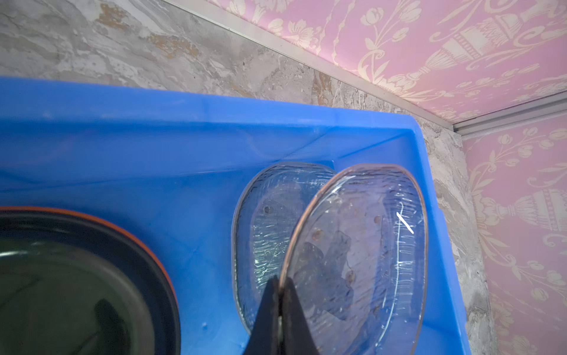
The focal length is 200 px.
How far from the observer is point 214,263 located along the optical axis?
0.16 m

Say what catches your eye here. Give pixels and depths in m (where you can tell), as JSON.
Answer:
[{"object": "black plate", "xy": [76, 276], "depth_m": 0.105}, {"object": "orange plate", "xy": [101, 220]}, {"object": "flat glass plate", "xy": [261, 231]}, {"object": "tilted glass plate", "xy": [368, 245]}]

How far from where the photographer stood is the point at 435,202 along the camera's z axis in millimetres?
170

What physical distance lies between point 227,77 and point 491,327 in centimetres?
67.2

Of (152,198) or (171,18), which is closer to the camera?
(152,198)

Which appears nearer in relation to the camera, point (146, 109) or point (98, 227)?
point (146, 109)

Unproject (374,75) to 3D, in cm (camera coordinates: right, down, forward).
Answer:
(15.8, -15.6, 33.6)

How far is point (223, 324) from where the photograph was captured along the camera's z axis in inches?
6.01

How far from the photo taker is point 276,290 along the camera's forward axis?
82 millimetres

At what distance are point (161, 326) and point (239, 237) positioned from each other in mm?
64

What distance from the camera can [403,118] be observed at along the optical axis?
0.537ft

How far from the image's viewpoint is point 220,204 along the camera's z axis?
0.17 m

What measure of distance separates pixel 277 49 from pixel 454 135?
19.37 inches

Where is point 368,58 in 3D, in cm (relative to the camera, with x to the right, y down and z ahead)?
(13.2, -16.4, 30.0)

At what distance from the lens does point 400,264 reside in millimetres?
162

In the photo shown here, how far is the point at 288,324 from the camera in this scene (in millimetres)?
65

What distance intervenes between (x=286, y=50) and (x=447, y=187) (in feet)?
1.37

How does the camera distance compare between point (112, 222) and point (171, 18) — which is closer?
point (112, 222)
